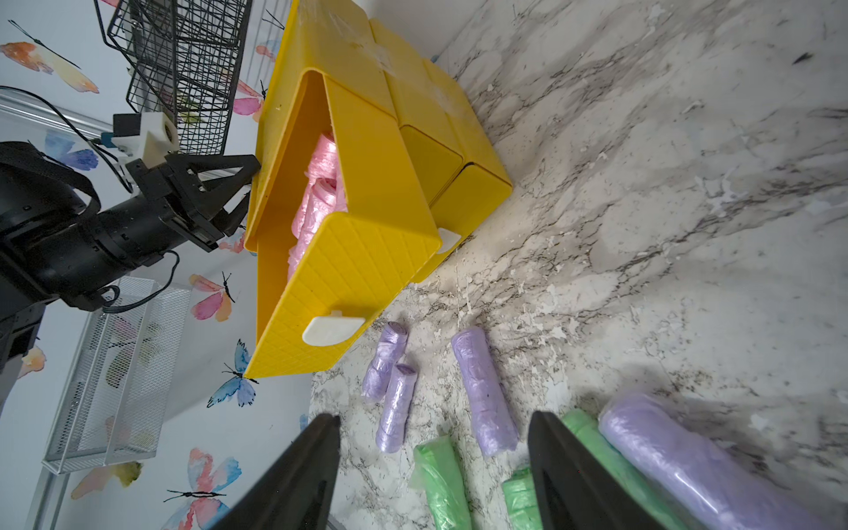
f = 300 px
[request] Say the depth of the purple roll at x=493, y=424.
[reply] about 0.262 metres
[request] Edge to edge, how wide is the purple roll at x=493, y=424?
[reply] about 0.031 metres
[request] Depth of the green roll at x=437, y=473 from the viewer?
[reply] about 0.296 metres
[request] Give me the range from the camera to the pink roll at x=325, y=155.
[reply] about 0.254 metres
